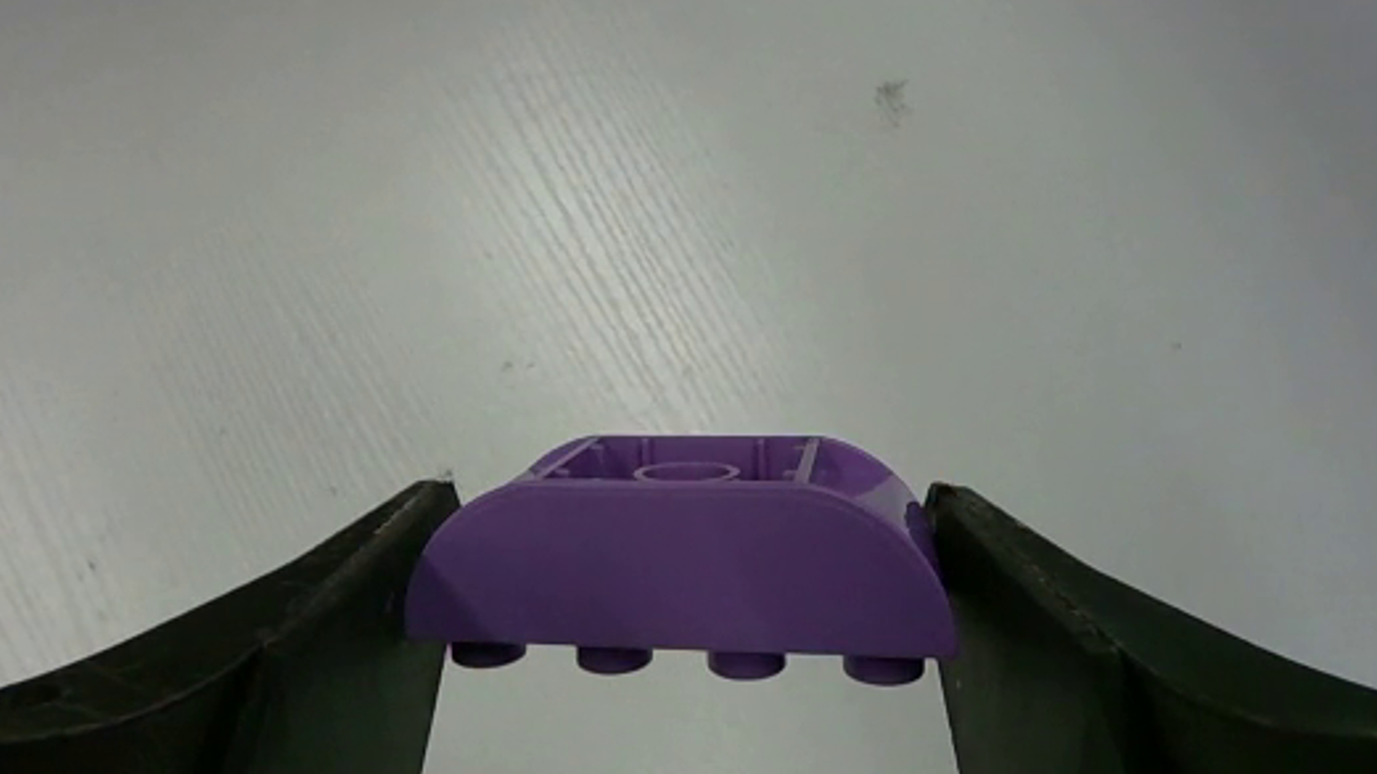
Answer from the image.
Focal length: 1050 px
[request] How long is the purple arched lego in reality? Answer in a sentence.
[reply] It's about 57 mm long.
